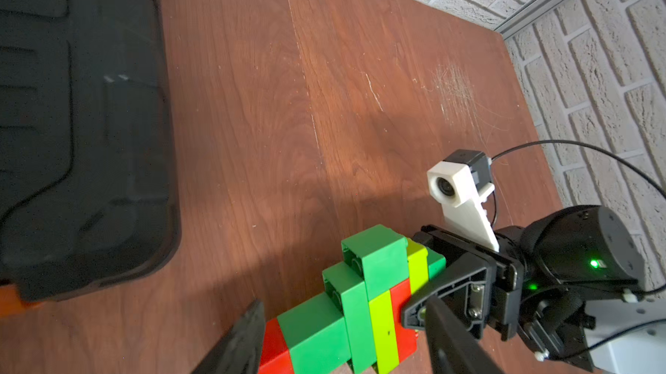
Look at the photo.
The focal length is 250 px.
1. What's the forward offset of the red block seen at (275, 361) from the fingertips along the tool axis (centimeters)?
1.7
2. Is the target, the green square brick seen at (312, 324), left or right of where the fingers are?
left
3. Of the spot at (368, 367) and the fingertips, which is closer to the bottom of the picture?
the spot at (368, 367)
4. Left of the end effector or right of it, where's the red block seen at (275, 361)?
left
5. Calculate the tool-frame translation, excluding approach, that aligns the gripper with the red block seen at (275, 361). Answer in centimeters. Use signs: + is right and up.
(-4.1, -7.0)
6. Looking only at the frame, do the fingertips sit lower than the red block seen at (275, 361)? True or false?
false
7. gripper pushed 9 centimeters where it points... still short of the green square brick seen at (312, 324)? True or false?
false
